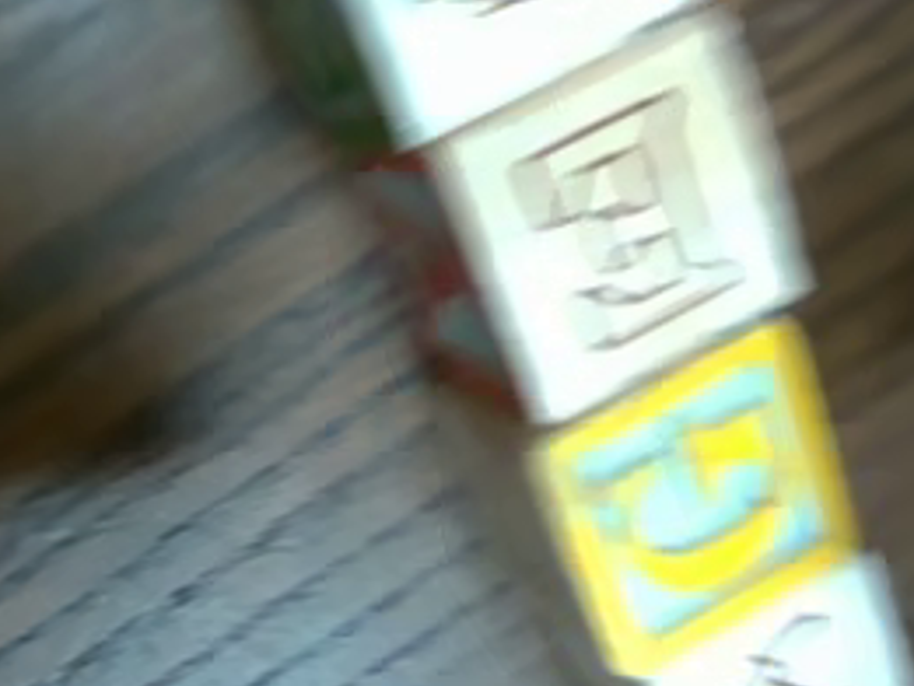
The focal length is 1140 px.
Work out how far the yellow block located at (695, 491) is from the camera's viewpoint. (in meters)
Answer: about 0.115 m
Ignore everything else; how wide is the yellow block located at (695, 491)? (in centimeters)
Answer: about 3.1 cm
